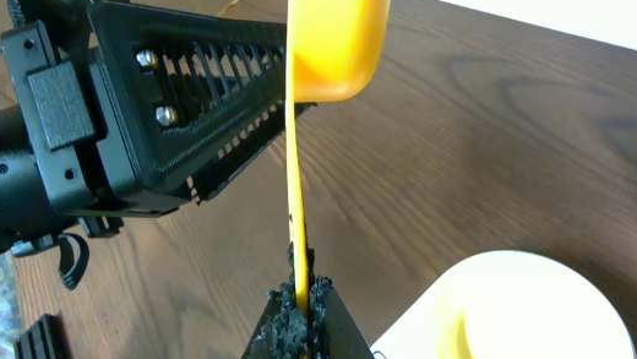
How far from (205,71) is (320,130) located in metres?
0.417

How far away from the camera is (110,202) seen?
0.132 m

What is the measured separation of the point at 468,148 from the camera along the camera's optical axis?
459 millimetres

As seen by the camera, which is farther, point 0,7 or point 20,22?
point 0,7

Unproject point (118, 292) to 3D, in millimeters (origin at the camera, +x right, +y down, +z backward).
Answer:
(-280, 158, -537)

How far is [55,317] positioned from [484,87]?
66.8 cm

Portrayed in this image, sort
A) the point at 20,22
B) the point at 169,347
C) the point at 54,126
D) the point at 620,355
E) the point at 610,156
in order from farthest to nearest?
the point at 169,347, the point at 610,156, the point at 620,355, the point at 20,22, the point at 54,126

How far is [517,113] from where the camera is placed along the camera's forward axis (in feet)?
1.511

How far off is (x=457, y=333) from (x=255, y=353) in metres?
0.290

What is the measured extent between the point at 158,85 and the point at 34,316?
2.065 feet

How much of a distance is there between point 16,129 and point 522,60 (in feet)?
1.709

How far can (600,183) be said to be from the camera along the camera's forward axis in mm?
389

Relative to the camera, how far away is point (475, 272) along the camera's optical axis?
1.018ft

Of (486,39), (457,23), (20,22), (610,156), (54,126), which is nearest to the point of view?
(54,126)

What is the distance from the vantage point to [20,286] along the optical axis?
2.043ft

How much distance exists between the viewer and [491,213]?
1.348 ft

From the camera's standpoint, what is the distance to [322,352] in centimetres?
7.0

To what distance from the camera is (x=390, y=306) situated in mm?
397

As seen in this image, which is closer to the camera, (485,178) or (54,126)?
(54,126)

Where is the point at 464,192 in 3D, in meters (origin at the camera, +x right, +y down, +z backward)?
(0.155, 0.014, -0.433)

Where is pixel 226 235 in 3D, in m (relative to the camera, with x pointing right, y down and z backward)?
(-0.123, 0.074, -0.519)

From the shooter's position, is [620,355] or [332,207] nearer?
[620,355]

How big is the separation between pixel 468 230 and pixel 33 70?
1.267 feet
